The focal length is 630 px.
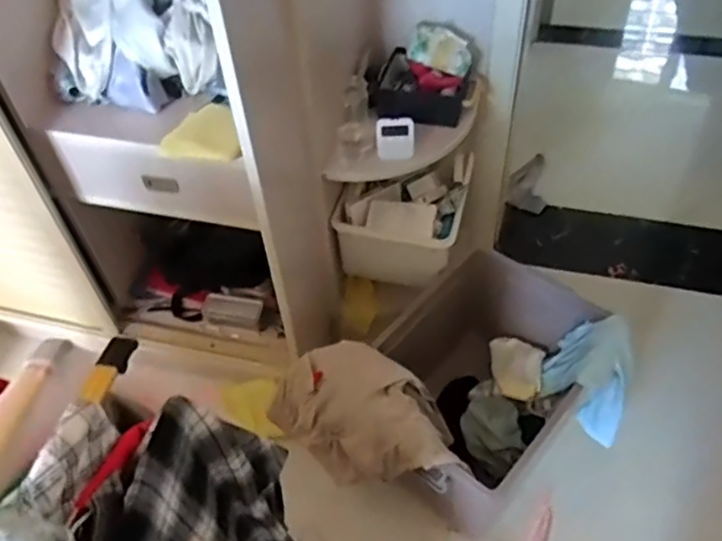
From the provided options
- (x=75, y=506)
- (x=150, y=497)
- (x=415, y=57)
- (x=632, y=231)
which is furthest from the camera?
(x=632, y=231)

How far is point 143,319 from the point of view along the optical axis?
1.567 metres

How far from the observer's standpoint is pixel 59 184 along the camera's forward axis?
1.304 m

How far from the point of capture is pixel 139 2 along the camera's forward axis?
111.5cm

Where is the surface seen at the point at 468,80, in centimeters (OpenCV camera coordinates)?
(22.4, -39.6, 130.7)

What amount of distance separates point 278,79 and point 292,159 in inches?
6.15

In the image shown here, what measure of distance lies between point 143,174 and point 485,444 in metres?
0.882

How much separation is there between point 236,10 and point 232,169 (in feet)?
0.852

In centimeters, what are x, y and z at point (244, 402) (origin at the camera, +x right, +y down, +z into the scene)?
(-28.5, 32.4, 154.1)

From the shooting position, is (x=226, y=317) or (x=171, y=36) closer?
(x=171, y=36)

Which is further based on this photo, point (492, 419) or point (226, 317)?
point (226, 317)

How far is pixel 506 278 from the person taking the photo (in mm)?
1399

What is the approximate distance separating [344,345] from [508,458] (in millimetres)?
426

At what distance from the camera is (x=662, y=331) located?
154.9 centimetres

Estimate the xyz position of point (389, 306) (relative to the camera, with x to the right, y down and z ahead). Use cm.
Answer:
(7.1, 9.1, 157.0)

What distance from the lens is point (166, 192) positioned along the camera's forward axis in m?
1.225

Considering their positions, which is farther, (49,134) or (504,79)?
(504,79)

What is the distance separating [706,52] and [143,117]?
2131 mm

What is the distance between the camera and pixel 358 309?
5.156 feet

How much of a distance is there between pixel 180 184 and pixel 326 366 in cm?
44.6

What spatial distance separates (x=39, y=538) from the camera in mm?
382

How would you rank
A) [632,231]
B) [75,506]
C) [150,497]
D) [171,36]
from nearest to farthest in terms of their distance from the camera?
[75,506], [150,497], [171,36], [632,231]

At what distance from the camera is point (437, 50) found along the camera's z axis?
125.8 centimetres
